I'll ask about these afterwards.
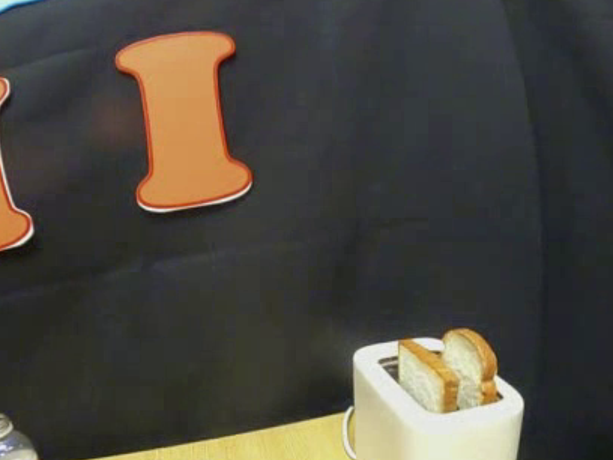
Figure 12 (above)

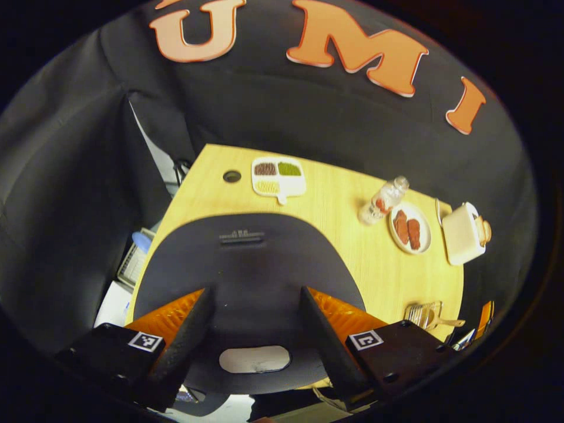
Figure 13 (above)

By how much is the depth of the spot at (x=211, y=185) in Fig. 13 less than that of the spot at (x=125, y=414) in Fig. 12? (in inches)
4.2 inches
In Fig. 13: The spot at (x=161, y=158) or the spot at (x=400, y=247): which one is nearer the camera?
The spot at (x=400, y=247)
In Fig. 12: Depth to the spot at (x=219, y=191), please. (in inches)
About 26.0 inches
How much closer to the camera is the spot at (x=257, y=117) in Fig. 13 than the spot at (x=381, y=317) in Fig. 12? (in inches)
6.1 inches
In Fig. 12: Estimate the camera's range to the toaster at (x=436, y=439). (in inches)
About 13.6 inches
